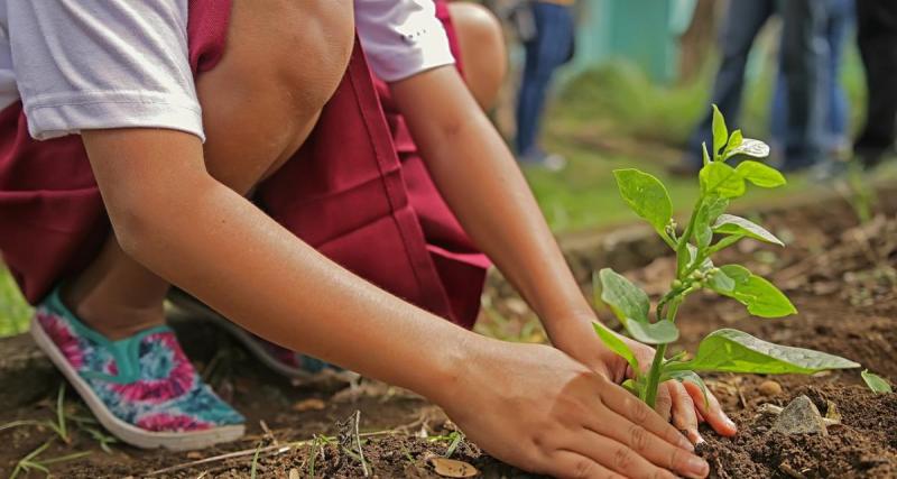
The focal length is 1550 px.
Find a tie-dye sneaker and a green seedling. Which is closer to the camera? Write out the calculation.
Tie-dye sneaker: at (135, 383), depth ≈ 126.8 cm
Green seedling: at (704, 274), depth ≈ 97.7 cm
Compare the depths: 97.7 < 126.8
Closer: green seedling
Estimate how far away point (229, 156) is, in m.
1.137
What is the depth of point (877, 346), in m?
1.265
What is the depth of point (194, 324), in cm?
145.9
